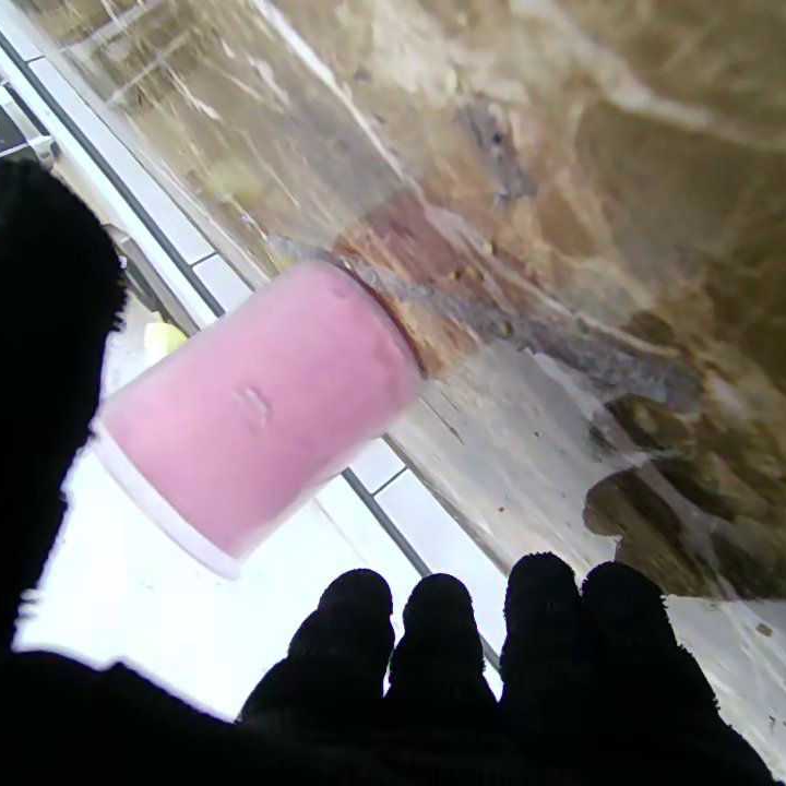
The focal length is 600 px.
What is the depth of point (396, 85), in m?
0.096
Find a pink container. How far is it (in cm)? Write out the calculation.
Location: (238, 424)
Opposite edges: (146, 512), (370, 294)
Size in pixels = sqrt((370 - 146)^2 + (512 - 294)^2) = 313 px
Real size ≈ 8.3 cm
Depth = focal length * real size / size in pixels = 600 * 8.3 / 313 = 15.9 cm
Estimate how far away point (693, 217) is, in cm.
6.7
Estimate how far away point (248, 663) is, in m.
0.428
